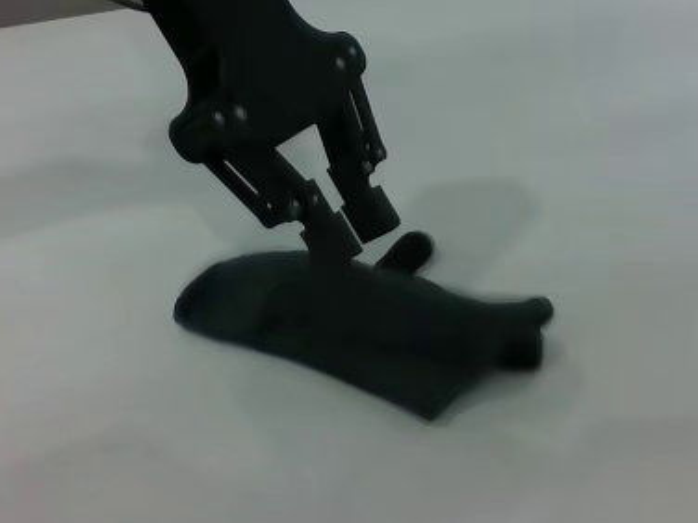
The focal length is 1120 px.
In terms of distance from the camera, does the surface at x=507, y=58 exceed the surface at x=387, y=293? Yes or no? yes
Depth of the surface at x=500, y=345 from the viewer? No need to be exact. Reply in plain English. The depth is 44 cm.
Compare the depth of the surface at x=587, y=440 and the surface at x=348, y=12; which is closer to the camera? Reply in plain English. The surface at x=587, y=440, it seems.
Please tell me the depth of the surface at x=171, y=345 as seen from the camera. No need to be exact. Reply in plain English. Somewhere near 47 cm.
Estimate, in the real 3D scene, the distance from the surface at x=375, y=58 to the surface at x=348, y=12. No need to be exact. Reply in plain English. Best guess: 7 cm.
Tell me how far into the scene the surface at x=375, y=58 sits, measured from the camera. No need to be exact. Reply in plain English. Maybe 68 cm.
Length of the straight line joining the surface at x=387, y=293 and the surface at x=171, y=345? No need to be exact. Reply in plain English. Approximately 9 cm.
